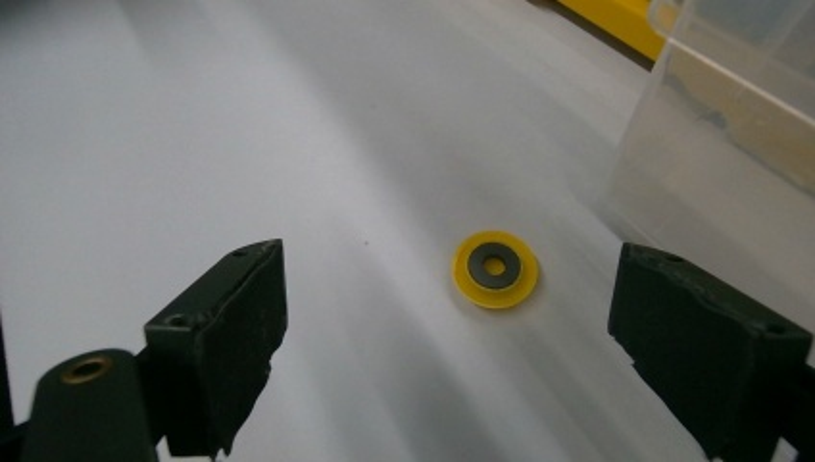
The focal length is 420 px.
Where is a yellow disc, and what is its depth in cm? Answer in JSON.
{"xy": [496, 299], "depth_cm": 14.1}
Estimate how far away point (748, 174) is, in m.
0.157
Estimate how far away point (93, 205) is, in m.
0.185
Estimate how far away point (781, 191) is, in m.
0.153
